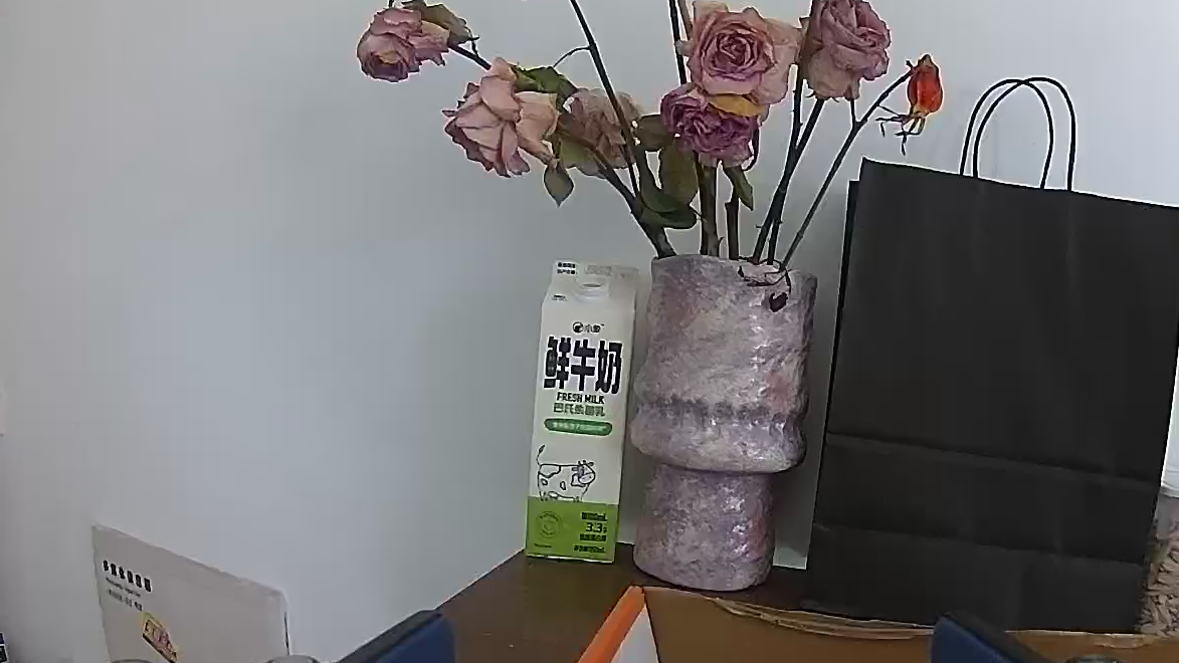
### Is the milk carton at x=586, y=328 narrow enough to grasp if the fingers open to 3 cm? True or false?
False

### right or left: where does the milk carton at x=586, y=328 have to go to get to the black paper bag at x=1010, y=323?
Right

